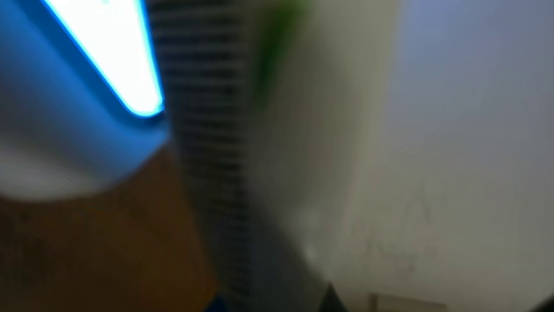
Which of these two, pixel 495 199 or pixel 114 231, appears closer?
pixel 114 231

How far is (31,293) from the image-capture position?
12.6 centimetres

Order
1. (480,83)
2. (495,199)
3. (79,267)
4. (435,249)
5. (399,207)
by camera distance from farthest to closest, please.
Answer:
(435,249), (399,207), (495,199), (480,83), (79,267)

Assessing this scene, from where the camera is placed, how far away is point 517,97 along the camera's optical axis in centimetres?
18.5

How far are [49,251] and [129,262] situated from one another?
0.168 ft

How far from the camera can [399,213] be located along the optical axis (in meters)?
0.31

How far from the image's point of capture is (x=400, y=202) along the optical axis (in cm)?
29.5

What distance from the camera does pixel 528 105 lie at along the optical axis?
0.19 m

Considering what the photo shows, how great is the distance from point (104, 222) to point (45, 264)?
33 mm

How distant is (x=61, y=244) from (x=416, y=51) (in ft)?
0.74

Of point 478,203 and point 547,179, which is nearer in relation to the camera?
point 547,179

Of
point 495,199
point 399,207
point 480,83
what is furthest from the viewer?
point 399,207

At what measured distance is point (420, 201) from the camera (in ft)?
0.94

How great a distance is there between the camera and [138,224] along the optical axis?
0.602ft

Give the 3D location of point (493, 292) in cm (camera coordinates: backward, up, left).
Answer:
(-39.8, -19.1, -30.4)

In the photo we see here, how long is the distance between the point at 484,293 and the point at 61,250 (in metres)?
0.51

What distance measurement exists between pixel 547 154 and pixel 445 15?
0.14 m

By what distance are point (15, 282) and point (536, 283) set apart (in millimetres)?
503

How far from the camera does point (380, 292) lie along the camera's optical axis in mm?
501

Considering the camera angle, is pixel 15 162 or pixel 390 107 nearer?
pixel 15 162

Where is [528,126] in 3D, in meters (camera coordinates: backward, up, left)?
(-0.197, 0.021, -0.175)

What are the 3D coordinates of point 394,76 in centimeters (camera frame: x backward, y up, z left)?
(-19.3, 5.4, -8.0)

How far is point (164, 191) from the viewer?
0.675 feet
